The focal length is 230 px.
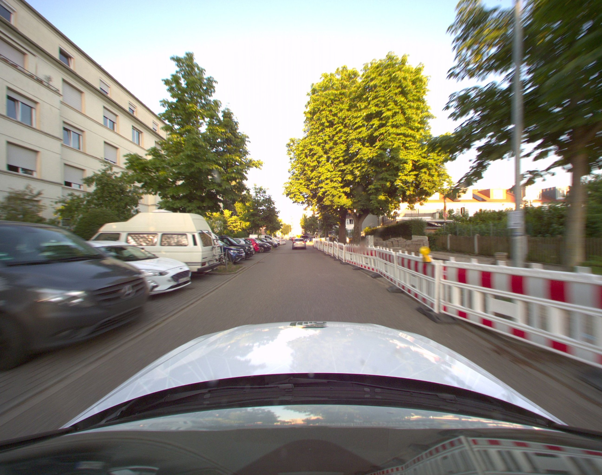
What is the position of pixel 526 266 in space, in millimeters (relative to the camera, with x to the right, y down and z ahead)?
(7359, 1002, 7482)

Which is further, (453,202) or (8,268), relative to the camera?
(453,202)

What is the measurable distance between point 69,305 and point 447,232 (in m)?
17.9

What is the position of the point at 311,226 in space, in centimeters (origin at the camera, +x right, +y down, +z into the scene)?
(146, -251, 5672)

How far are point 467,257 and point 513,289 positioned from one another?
10713 millimetres

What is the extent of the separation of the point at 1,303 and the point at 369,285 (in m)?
7.09

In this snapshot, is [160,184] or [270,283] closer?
[270,283]

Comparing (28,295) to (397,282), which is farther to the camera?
(397,282)

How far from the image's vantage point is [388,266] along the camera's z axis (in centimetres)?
714

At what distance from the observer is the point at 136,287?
386cm

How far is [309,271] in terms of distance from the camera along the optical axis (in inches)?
376

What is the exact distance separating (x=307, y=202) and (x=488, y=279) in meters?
22.8

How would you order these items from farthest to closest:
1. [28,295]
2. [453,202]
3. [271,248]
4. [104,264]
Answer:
1. [453,202]
2. [271,248]
3. [104,264]
4. [28,295]

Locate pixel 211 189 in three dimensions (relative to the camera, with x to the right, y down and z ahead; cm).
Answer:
(-396, -196, 956)

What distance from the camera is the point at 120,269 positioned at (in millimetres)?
3765

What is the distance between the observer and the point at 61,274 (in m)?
3.11

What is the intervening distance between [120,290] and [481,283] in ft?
18.6

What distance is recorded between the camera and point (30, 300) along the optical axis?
9.01 ft

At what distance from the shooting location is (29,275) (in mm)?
2890

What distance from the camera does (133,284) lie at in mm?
3833

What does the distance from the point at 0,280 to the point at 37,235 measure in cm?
221

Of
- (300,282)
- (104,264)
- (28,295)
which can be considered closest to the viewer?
(28,295)

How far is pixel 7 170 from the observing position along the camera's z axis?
1240 cm
